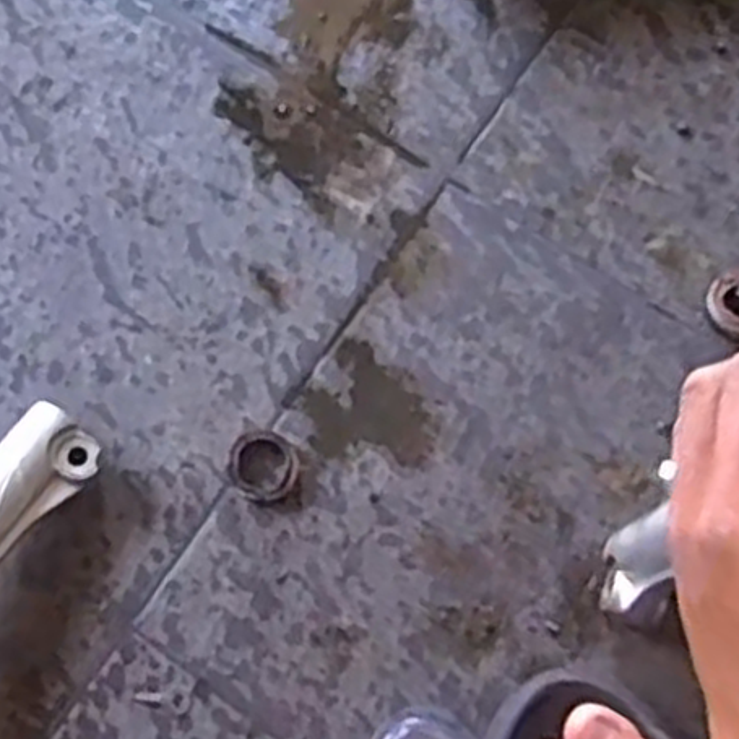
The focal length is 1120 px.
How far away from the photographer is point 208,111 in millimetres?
638

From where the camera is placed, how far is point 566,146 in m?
0.650

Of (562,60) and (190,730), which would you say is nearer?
(190,730)

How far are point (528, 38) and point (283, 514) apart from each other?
319 millimetres

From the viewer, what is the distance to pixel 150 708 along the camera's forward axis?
55.6cm

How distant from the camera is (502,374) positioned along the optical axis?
2.015 feet

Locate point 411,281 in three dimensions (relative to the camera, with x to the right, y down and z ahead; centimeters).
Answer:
(2.3, -4.9, 62.2)

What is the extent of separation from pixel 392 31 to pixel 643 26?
15.2cm

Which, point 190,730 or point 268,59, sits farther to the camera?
point 268,59

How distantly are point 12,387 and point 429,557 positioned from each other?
23.7 cm

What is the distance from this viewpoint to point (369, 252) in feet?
2.051

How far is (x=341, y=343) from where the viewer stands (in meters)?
0.610

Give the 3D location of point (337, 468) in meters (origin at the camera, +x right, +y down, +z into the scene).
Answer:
(-0.018, 0.051, 0.592)

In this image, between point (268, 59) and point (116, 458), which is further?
point (268, 59)

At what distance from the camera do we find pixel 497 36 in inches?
26.22

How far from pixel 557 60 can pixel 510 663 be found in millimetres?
342

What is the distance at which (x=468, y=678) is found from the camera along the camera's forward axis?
1.873 ft

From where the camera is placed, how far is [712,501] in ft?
1.128

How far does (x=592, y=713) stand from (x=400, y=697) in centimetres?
9.0

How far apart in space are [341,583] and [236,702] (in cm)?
7.7

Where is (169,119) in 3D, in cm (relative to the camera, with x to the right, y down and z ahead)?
(-11.7, -14.6, 63.5)
